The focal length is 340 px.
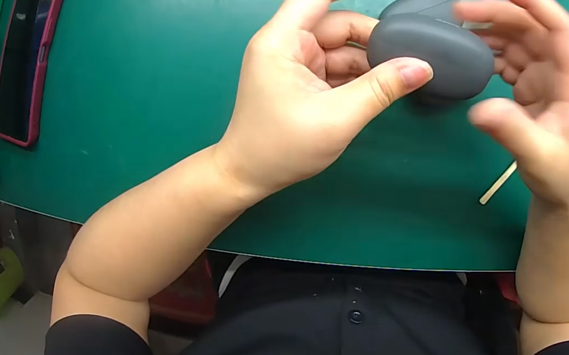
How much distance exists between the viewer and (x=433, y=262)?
28.0 cm

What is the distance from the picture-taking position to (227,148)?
0.597 ft

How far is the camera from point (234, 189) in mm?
182

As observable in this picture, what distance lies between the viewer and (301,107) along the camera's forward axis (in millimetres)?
152

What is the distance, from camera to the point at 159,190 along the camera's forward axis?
0.674 ft

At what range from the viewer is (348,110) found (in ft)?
0.49

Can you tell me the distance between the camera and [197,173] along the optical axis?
7.51 inches
